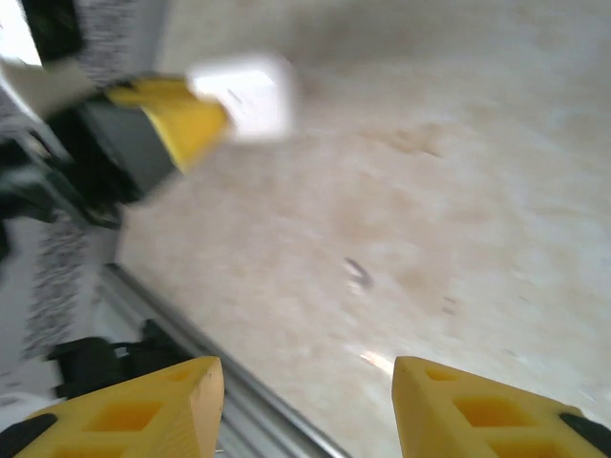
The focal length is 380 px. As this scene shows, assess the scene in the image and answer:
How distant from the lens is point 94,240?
70.0 cm

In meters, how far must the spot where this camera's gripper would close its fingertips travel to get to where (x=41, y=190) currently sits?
0.212

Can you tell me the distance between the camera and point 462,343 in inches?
10.72

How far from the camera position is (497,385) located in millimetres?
74

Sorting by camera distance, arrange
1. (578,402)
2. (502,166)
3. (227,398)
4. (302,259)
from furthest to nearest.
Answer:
(227,398)
(302,259)
(502,166)
(578,402)

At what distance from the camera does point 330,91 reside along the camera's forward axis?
1.231 feet

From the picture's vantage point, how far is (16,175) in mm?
218

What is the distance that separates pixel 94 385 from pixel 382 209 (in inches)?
14.13

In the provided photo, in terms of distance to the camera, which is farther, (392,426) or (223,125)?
(392,426)

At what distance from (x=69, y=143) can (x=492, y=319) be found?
285 millimetres

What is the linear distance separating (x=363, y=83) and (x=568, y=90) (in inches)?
6.53

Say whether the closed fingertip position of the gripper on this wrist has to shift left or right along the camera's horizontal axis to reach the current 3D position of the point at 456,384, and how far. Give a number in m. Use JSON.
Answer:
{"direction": "right", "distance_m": 0.029}

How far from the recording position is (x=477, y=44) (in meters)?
0.282

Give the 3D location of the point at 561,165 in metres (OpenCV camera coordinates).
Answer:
(0.166, -0.044, 0.241)

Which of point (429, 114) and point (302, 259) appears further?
point (302, 259)

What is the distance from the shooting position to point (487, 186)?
27.0cm

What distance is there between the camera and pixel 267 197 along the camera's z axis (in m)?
0.424

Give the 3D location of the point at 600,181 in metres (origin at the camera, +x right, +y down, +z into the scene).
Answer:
(0.180, -0.031, 0.227)

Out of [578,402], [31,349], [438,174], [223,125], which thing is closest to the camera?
[223,125]

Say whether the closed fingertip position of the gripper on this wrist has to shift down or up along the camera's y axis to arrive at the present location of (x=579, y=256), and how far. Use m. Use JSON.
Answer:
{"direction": "up", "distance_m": 0.021}

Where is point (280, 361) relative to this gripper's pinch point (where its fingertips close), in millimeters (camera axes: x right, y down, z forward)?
(-27, 98, 298)

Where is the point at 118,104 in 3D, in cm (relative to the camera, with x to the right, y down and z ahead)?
(-9.7, -6.7, 19.3)

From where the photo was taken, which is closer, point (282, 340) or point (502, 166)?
point (502, 166)

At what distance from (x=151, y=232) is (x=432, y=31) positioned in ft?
1.598

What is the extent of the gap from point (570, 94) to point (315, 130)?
21.7 cm

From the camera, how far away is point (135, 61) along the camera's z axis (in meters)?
0.669
